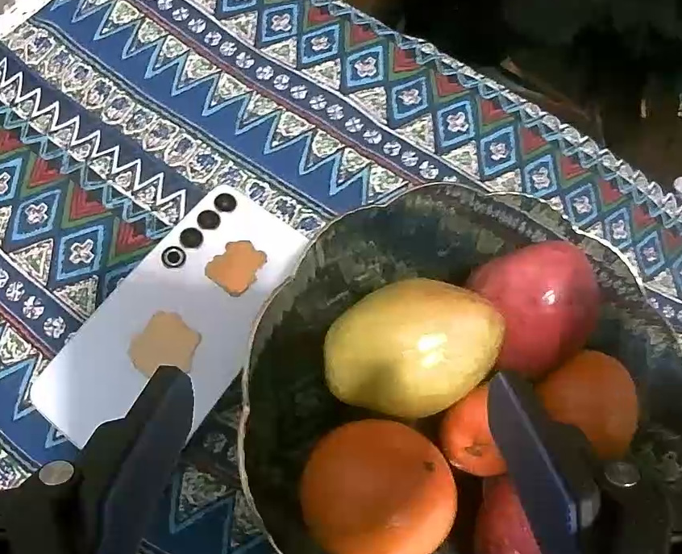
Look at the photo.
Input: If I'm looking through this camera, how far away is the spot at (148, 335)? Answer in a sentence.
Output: The estimated depth of the spot at (148, 335) from the camera is 22 centimetres.
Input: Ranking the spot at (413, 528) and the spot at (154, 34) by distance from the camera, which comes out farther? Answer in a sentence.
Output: Measured from the camera, the farther of the spot at (413, 528) and the spot at (154, 34) is the spot at (154, 34).
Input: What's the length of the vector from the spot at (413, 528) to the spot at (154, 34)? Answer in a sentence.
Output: A string stretched from the spot at (413, 528) to the spot at (154, 34) would measure 32 centimetres.
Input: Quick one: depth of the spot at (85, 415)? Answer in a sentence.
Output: Relative to the camera, the spot at (85, 415) sits at a depth of 20 centimetres.
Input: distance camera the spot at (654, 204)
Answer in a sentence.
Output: In camera coordinates, the spot at (654, 204) has a depth of 33 centimetres.
